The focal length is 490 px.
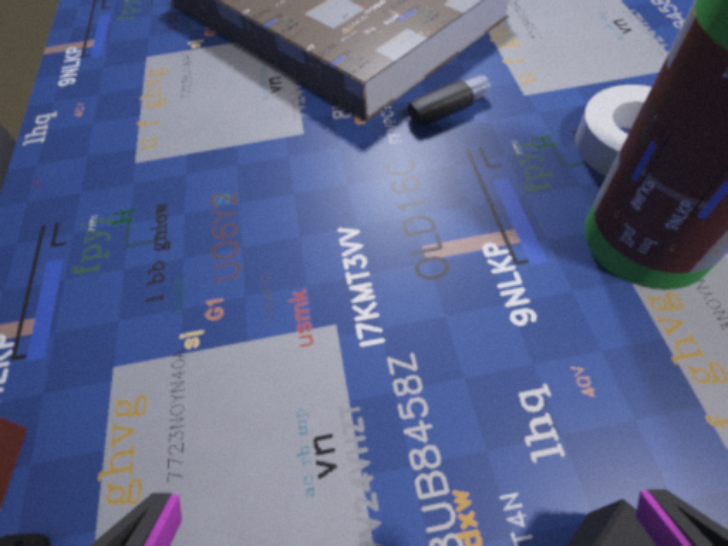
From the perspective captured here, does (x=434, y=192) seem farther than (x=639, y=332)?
Yes

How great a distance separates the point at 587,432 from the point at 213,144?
0.264 meters

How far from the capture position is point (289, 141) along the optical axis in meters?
0.310

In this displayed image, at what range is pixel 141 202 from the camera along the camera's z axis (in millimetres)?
290

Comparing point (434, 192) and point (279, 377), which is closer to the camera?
point (279, 377)

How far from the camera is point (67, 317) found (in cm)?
24.9

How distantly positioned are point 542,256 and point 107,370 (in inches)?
8.70

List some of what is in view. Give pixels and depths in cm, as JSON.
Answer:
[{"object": "plug", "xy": [447, 100], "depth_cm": 30.2}]

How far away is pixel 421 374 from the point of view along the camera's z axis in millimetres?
221

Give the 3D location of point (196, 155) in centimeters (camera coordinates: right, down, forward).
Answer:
(-10.5, -7.4, 30.8)

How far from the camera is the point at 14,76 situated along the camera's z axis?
195.8 centimetres

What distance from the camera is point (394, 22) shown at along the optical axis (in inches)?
12.72

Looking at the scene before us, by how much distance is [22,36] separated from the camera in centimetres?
211.7

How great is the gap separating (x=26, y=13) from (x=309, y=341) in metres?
2.769

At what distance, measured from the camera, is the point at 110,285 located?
0.849 feet

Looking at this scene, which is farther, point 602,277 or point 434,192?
point 434,192

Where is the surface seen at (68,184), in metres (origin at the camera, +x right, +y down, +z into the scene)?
(-0.182, -0.055, 0.302)

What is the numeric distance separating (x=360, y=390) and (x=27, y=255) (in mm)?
204
